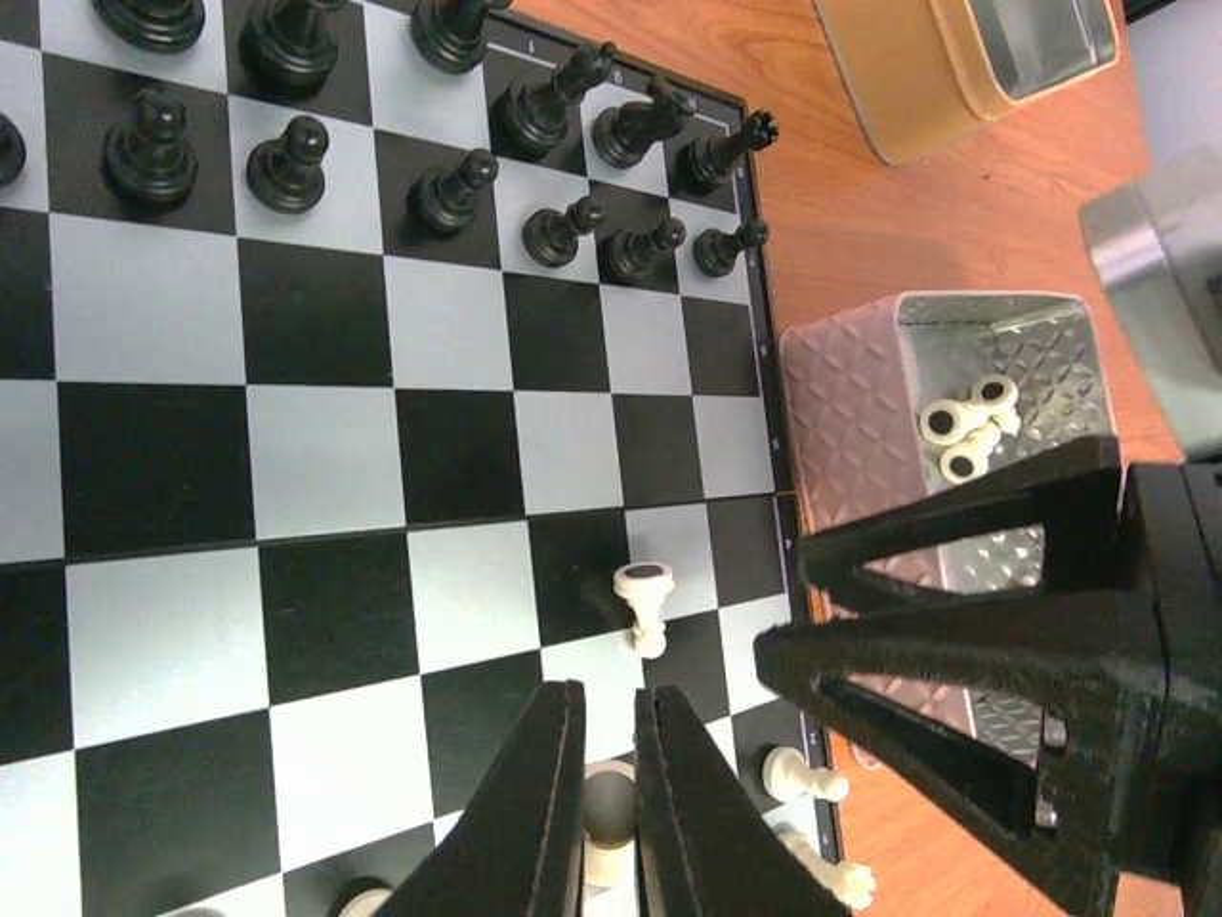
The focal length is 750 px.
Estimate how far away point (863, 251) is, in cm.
32.7
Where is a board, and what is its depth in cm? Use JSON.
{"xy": [337, 463], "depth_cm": 16.1}
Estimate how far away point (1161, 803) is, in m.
0.121
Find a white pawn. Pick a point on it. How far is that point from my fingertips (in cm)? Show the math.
Where the fingertips would meet: pixel (615, 734), depth ≈ 9.5 cm
White pawn: pixel (642, 583), depth ≈ 19.3 cm
Forward = object depth − fingertip depth = 19.3 − 9.5 = 9.8 cm
Right of the fingertips ≈ 0.8 cm
Down from the fingertips ≈ -0.3 cm
Total distance = √(forward² + right² + down²) = √(9.8² + 0.8² + (-0.3)²) = 9.8 cm
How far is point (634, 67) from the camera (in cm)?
23.2
